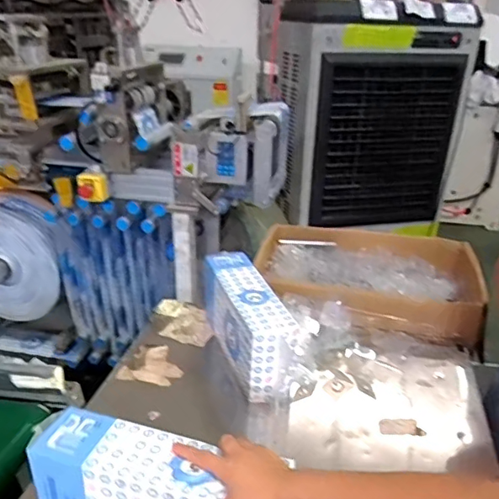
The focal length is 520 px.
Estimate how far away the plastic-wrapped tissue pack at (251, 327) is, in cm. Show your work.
Opposite edges: (211, 254), (284, 392)
True size ≈ 31.8 cm
Apparent size = √((284 - 211)² + (392 - 254)²) = 156 px
Depth = focal length × true size / apparent size = 520 × 31.8 / 156 = 106.0 cm
